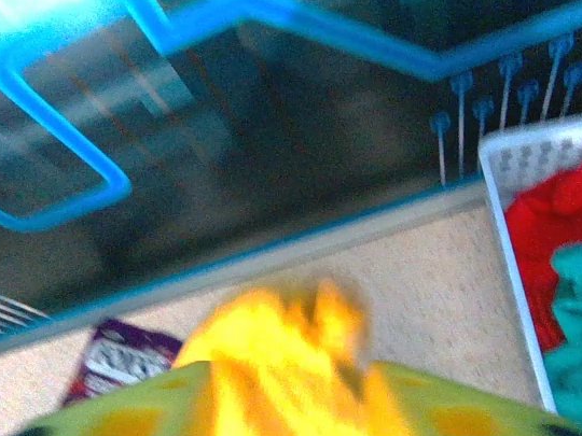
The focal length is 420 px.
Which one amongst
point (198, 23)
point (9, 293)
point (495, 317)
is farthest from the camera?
point (9, 293)

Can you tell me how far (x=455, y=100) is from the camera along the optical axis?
13.58 inches

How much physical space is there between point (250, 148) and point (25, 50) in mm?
166

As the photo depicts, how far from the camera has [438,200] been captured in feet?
1.405

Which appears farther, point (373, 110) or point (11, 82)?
point (373, 110)

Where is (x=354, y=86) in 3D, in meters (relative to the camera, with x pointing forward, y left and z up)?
(0.316, -0.047, 0.098)

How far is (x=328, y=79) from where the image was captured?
30.6cm

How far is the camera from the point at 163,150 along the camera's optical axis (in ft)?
1.094

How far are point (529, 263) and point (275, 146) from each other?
0.753ft

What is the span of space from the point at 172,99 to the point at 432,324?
283 millimetres

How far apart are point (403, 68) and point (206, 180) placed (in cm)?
18.5

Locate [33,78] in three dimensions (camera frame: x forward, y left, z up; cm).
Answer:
(26.3, 16.2, 8.8)

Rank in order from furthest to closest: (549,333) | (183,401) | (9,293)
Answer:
(9,293) → (549,333) → (183,401)

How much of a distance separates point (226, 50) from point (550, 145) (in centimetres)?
26.1

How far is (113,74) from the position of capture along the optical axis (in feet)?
0.889

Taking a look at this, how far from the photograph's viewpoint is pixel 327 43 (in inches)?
11.08

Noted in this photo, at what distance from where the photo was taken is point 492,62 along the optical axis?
32.0 centimetres

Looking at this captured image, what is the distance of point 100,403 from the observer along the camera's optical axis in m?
0.070

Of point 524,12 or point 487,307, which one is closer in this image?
point 524,12

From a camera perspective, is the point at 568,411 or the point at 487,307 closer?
the point at 568,411

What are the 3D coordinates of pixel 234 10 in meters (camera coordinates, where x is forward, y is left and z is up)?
(0.251, 0.034, 0.124)

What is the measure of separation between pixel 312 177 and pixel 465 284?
6.65 inches

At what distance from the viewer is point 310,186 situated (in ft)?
1.332
